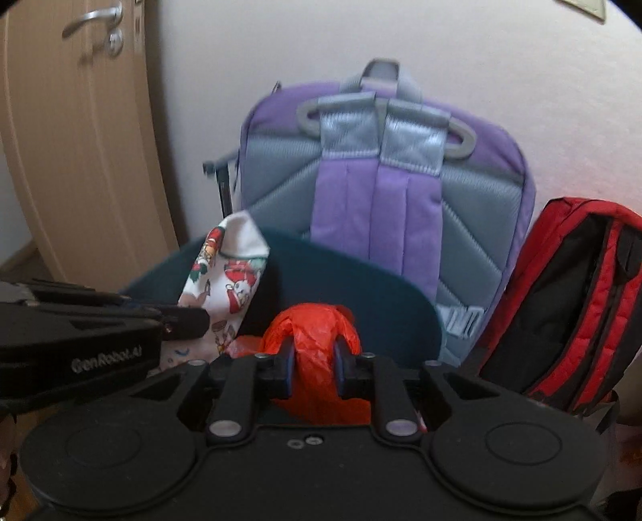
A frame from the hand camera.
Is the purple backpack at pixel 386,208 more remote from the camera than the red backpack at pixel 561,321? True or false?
False
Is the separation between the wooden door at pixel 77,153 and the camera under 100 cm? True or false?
True
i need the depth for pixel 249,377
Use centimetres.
8.1 cm
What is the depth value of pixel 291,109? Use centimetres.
23.8 cm
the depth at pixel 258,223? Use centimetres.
31.5 cm
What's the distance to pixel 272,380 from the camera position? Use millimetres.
91 mm
